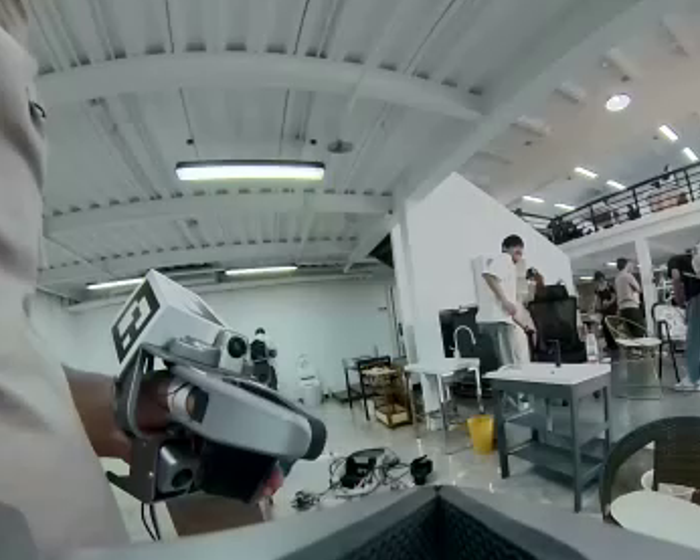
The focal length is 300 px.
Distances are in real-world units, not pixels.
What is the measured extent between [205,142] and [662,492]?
3.733 metres

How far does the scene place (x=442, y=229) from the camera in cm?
408.8

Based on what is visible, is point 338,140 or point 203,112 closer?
point 203,112

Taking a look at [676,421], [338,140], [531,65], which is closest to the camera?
[676,421]

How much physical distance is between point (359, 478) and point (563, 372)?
169.0 centimetres

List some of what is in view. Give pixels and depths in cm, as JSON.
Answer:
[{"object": "cushion", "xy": [666, 520], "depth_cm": 41.9}]

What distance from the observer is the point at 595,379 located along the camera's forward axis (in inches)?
48.29

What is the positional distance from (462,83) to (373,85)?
2.475 feet

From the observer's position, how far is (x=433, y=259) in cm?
389.1

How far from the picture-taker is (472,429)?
2.336 metres

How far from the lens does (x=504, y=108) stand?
2001 millimetres

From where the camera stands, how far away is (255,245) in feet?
17.428

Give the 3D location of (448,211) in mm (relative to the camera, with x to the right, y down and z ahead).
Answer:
(1326, -1004, 4205)

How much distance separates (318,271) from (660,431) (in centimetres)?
567.7

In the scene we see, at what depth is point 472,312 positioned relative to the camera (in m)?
3.135

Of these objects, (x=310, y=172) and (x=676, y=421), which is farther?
(x=310, y=172)

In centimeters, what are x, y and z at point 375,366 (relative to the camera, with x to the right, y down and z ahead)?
(32.5, 122.2, 425.8)

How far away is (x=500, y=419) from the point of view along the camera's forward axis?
5.880ft
